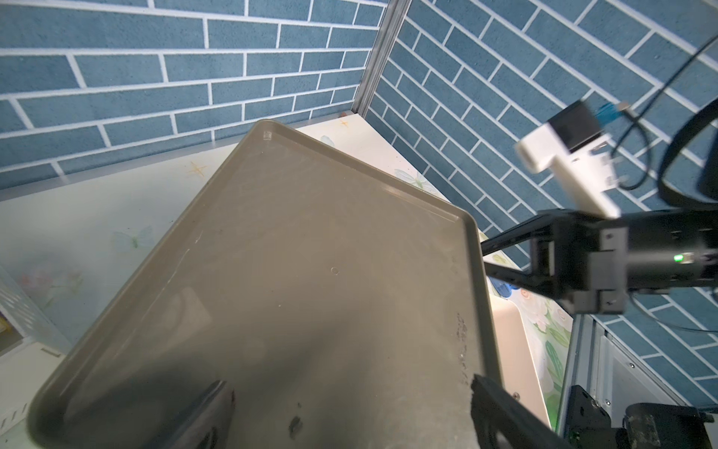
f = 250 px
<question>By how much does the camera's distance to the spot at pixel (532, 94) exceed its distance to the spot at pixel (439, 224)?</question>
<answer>272 mm</answer>
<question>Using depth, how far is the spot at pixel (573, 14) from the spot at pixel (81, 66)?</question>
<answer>696 mm</answer>
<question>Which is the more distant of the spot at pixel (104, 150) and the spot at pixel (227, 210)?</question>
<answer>The spot at pixel (104, 150)</answer>
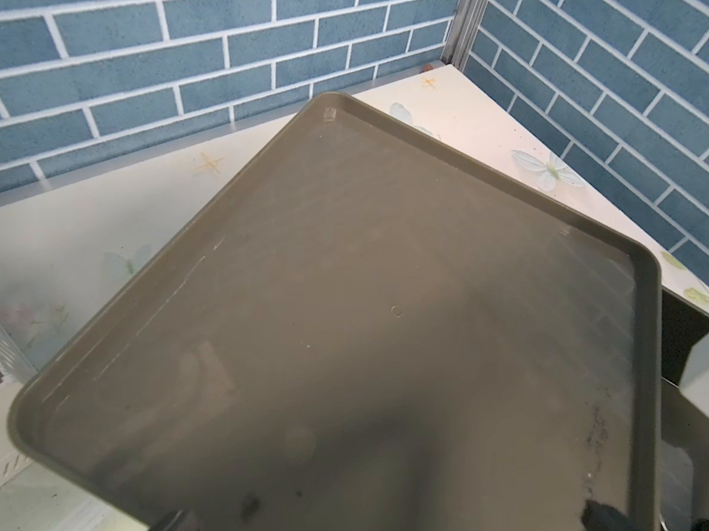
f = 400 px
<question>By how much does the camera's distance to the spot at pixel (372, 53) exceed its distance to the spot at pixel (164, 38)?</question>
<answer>182 mm</answer>
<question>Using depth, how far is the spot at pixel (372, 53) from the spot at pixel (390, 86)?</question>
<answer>50 mm</answer>
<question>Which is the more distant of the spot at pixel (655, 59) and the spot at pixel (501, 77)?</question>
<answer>The spot at pixel (501, 77)</answer>
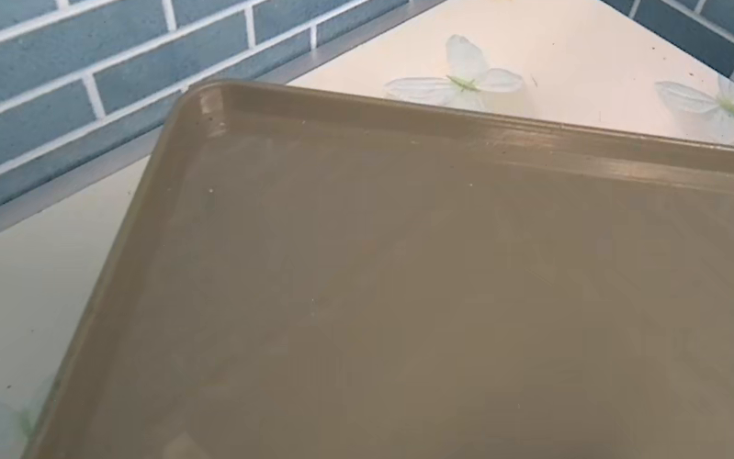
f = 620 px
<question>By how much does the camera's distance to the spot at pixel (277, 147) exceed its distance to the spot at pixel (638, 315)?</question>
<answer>25 mm</answer>
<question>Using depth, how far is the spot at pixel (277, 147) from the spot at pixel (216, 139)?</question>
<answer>15 mm</answer>
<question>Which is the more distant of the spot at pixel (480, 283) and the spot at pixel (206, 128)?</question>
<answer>The spot at pixel (206, 128)</answer>
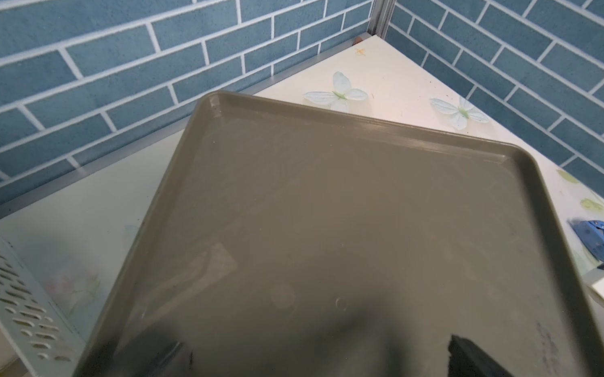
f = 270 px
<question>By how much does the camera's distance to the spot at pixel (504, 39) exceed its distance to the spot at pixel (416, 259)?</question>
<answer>337 mm</answer>
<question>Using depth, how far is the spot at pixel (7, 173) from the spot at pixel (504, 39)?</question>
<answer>747 mm</answer>
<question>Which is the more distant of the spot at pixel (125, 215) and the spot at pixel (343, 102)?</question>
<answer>The spot at pixel (343, 102)</answer>
